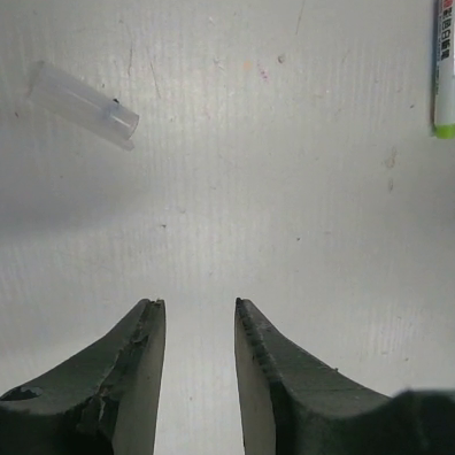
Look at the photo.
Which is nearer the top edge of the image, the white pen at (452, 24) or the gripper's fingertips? The white pen at (452, 24) is closer to the top edge than the gripper's fingertips.
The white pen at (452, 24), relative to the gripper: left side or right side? The white pen at (452, 24)? right.
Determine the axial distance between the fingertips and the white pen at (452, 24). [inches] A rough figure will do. 5 inches more.
